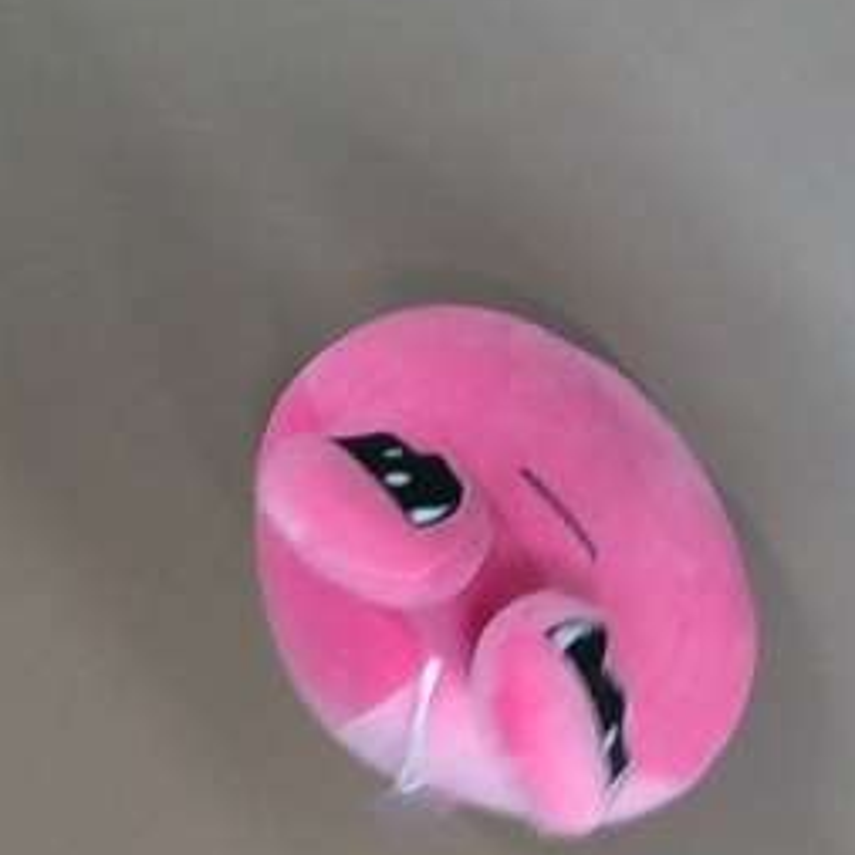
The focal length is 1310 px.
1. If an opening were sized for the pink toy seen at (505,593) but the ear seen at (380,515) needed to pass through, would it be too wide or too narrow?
too wide
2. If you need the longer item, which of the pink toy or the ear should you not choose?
the ear
